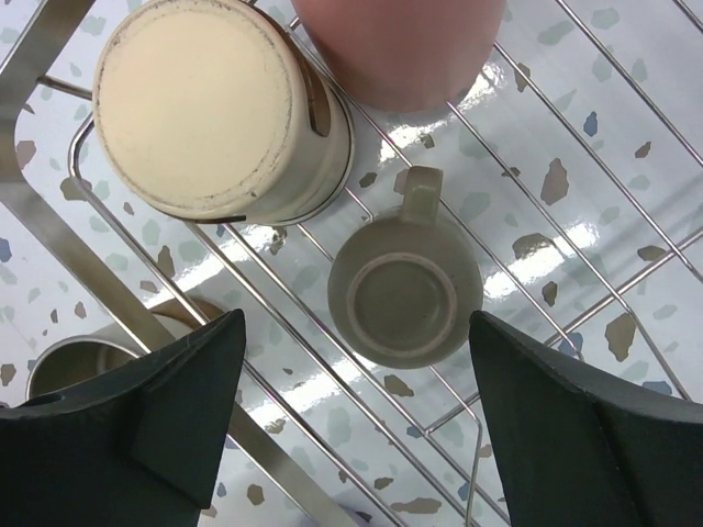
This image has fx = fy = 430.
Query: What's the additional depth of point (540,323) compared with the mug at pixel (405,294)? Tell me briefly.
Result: Roughly 2.9 in farther from the camera.
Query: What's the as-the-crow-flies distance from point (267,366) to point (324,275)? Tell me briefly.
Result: About 2.7 in apart.
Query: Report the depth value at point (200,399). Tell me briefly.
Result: It's 4.3 in away.
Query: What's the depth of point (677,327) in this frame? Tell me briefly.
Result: Close to 8.7 in.
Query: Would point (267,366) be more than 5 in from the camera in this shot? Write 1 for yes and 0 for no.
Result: 1
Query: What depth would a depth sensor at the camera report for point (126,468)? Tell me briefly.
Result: About 3.0 in.
